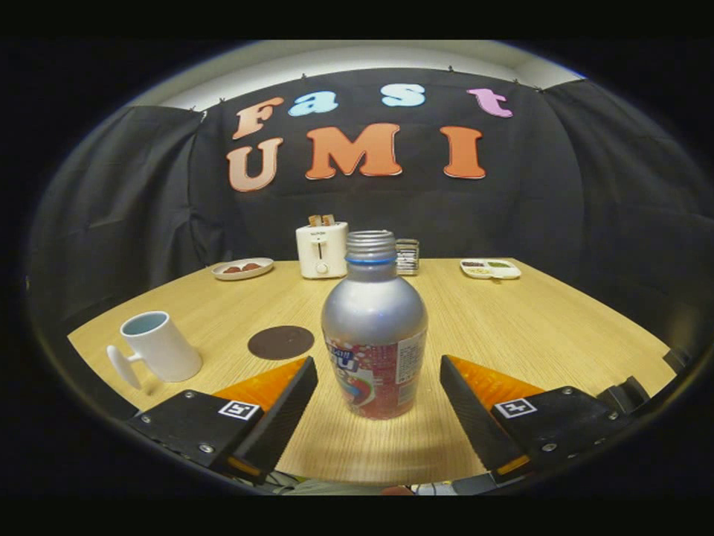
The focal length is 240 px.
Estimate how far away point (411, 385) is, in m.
0.174
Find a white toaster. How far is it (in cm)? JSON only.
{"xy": [321, 250], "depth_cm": 64.7}
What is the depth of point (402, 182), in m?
0.816
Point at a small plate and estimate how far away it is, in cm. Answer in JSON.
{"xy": [242, 269], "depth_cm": 75.0}
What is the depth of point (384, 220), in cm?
86.9
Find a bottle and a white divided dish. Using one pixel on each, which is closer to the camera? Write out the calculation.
Bottle: at (375, 328), depth ≈ 13.9 cm
White divided dish: at (491, 269), depth ≈ 61.3 cm
Compare the depths: 13.9 < 61.3
Answer: bottle
